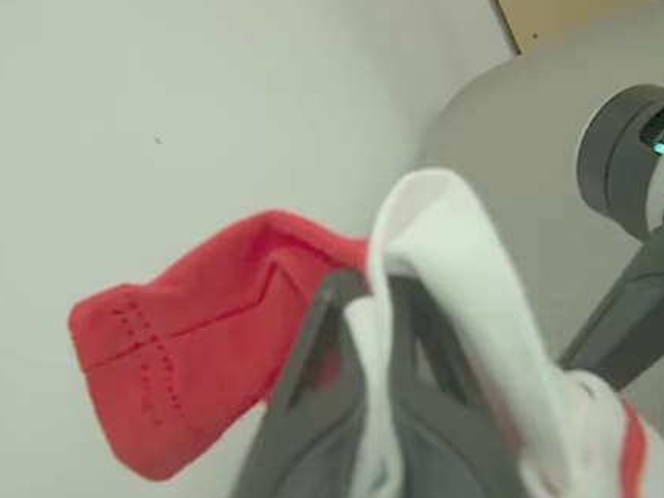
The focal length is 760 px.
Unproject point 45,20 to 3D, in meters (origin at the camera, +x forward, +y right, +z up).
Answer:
(0.618, -0.233, 0.186)

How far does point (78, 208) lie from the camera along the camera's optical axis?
61.5cm

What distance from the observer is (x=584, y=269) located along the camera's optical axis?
63.9 centimetres

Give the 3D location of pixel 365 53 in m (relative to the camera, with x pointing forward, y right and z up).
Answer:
(1.072, 0.048, 0.281)

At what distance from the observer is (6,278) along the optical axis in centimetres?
55.6

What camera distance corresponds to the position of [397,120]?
111.5 cm

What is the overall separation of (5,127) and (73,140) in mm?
62

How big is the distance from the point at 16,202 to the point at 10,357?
4.41 inches

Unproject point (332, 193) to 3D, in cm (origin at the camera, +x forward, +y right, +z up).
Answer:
(92.9, 0.2, 6.8)

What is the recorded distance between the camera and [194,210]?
728mm

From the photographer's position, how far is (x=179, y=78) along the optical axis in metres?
0.743

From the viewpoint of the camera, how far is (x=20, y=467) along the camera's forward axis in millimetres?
542

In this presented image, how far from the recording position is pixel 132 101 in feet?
2.244

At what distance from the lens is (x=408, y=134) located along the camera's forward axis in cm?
113.2
